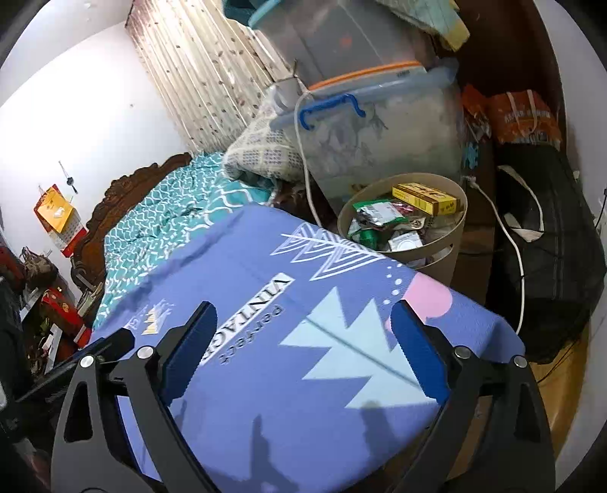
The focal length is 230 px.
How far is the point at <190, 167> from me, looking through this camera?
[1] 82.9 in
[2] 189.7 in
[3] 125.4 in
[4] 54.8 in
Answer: 1
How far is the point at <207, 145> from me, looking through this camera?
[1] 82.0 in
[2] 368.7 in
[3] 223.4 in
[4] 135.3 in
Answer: 1
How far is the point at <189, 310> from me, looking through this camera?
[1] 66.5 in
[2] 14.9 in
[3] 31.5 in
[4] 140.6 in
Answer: 2
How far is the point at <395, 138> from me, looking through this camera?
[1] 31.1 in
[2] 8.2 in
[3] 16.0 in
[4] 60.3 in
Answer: 3
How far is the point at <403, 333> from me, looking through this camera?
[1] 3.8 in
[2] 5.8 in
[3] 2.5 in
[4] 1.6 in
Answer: 1
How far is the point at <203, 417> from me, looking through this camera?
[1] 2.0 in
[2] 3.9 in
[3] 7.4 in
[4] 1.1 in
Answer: 3
